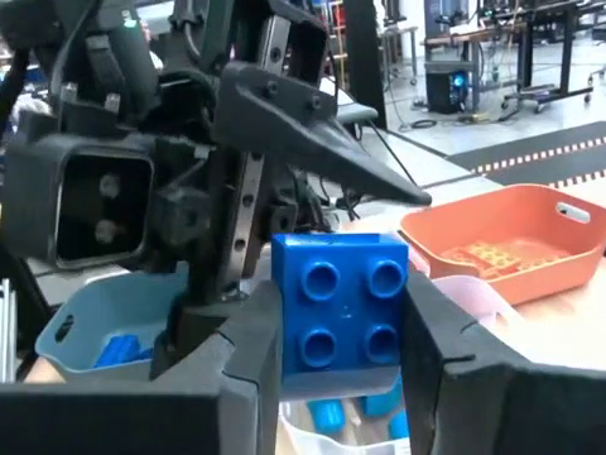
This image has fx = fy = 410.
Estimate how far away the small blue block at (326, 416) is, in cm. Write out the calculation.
Actual span ≈ 2.6 cm
Opposite edges: (312, 418), (343, 415)
Apparent span = √((343 - 312)² + (418 - 415)²) = 31 px
Distance = focal length × actual span / apparent span = 410 × 2.6 / 31 = 34.4 cm
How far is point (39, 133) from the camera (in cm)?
14.9
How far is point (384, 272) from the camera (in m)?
0.098
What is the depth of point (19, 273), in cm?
51.1
